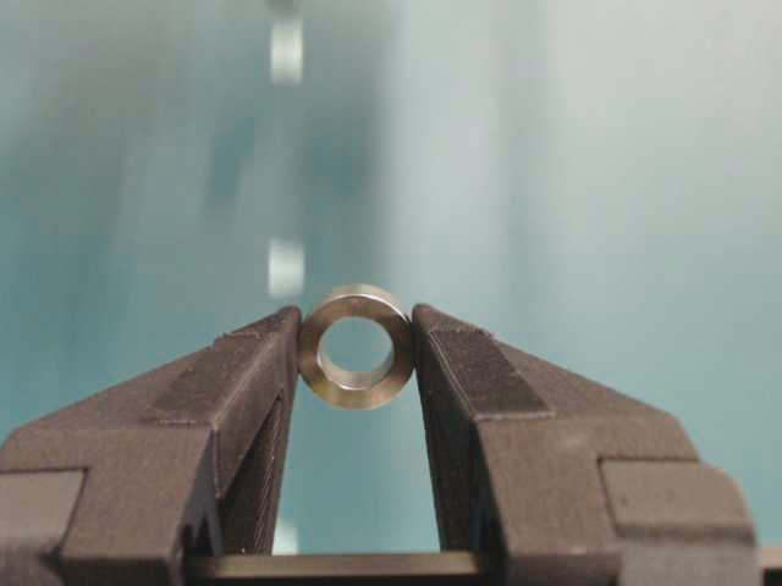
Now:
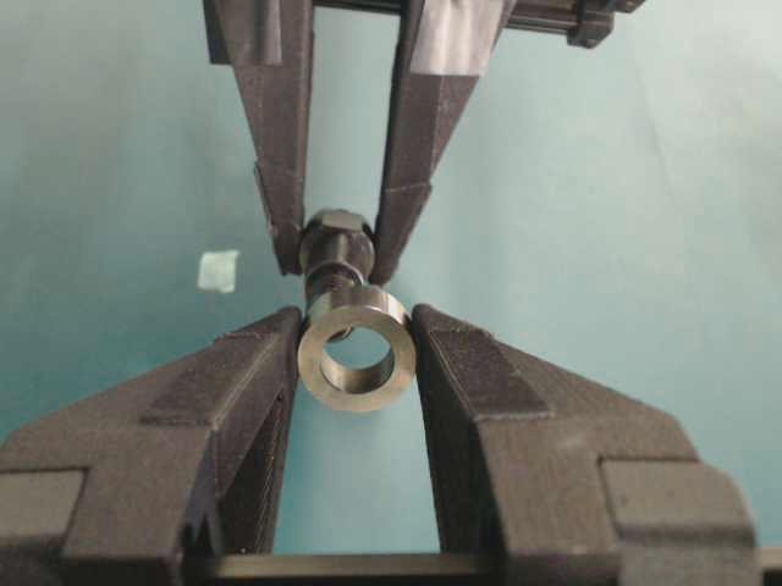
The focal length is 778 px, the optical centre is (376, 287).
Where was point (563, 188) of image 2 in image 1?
out of view
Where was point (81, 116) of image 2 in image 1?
out of view
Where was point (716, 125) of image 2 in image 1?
out of view
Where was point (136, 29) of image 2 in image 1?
out of view
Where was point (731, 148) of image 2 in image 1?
out of view
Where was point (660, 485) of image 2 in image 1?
on the gripper
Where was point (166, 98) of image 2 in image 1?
out of view
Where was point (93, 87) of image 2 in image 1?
out of view
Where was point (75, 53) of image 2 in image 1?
out of view
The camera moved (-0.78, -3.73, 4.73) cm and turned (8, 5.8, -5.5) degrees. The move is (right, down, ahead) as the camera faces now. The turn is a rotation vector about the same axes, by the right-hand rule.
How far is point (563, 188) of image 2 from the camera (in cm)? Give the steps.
In image 1: out of view, so can't triangulate
Depth by eye ≈ 30.7 cm
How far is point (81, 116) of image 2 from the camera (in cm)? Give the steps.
In image 1: out of view, so can't triangulate
Depth by eye ≈ 27.4 cm
